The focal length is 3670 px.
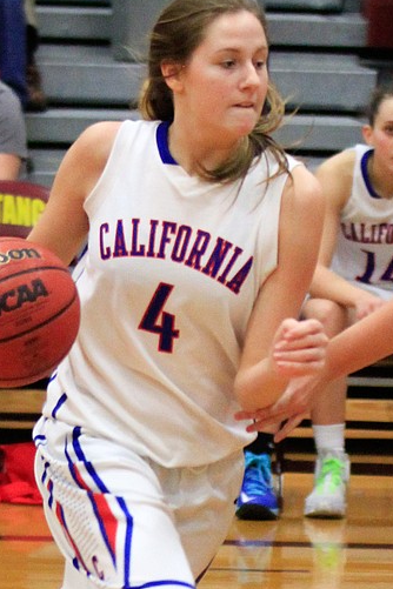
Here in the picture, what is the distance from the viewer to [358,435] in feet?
47.4

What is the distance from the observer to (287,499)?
1289cm

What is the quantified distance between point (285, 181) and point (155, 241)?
11.1 inches

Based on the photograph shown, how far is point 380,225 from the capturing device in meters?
12.7

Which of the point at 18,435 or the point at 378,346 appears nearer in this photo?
the point at 378,346

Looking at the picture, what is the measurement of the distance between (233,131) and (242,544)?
211 inches

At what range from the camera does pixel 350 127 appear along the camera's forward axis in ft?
54.2

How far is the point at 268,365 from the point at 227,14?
655 millimetres

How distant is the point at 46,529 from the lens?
1158 centimetres

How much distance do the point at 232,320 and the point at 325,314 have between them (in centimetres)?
609

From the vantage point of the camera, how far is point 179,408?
613cm

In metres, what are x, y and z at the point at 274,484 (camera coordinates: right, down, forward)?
(0.27, 0.65, 12.58)

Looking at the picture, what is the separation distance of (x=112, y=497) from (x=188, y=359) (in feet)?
1.32

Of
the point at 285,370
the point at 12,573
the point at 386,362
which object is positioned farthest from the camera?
the point at 386,362

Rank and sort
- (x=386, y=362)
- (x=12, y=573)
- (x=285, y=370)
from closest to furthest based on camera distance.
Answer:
(x=285, y=370) < (x=12, y=573) < (x=386, y=362)

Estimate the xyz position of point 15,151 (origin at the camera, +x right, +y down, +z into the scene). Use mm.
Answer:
(-682, -542, 13858)

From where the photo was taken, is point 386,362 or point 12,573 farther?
point 386,362

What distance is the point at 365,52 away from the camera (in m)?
17.5

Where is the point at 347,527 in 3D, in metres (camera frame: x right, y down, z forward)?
(0.50, 0.76, 12.02)

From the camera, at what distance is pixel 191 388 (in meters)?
6.17

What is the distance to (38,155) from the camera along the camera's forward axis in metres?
16.1

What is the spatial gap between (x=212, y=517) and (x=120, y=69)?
10502 millimetres
